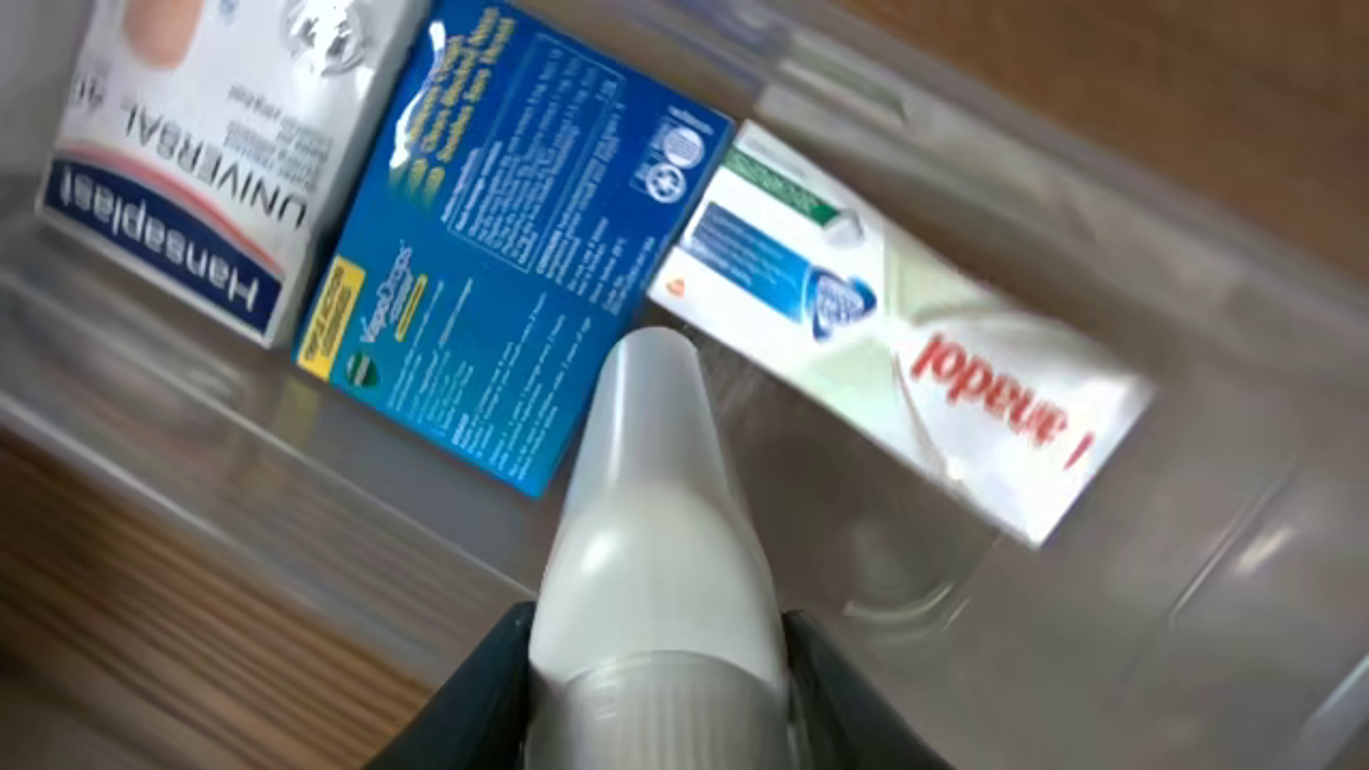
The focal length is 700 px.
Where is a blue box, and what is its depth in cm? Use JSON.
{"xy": [540, 167], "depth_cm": 17.1}
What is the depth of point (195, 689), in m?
0.265
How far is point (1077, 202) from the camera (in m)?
0.190
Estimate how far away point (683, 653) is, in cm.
7.6
